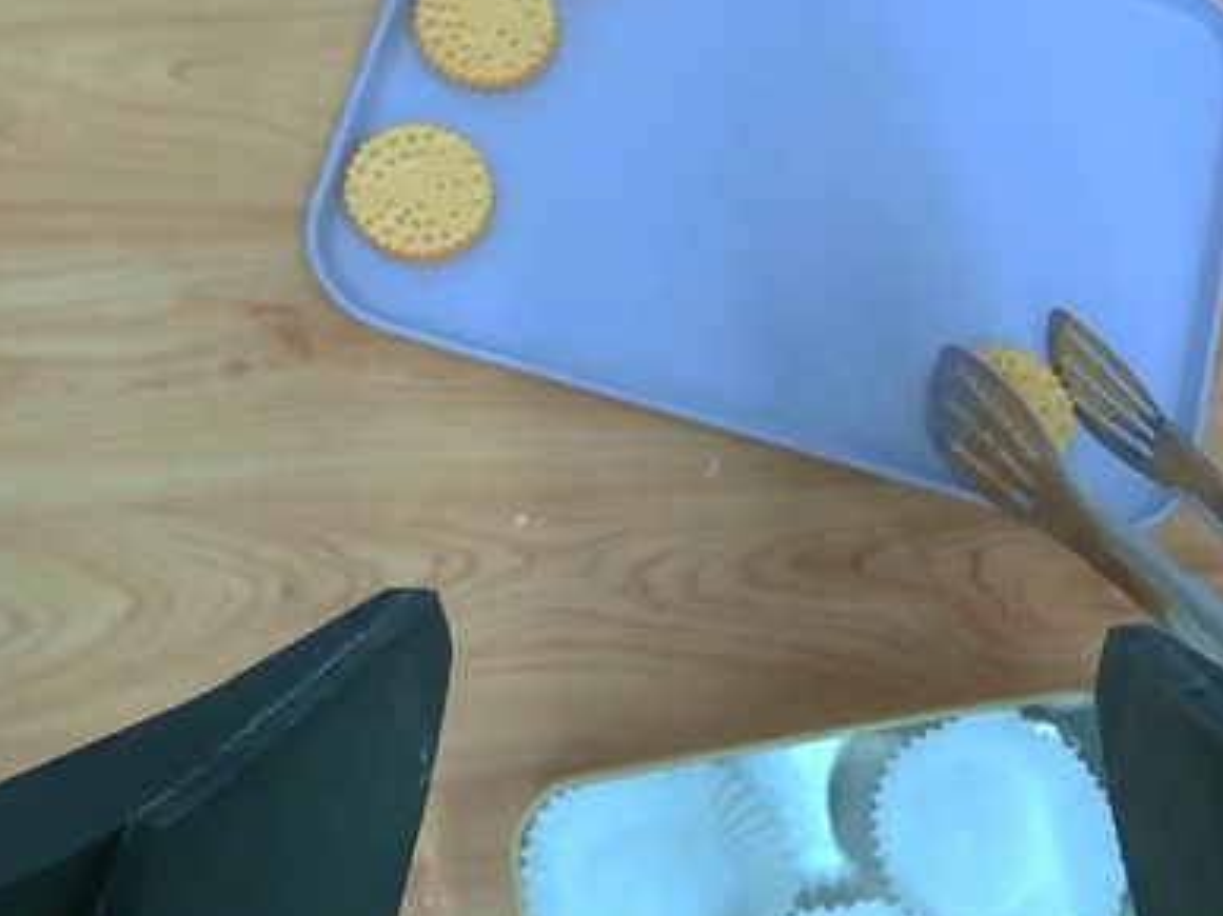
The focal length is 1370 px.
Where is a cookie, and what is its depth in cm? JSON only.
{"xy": [485, 7], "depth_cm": 46.6}
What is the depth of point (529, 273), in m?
0.454
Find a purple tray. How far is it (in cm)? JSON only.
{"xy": [873, 137], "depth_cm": 48.9}
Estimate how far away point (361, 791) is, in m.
0.121
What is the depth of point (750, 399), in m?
0.458
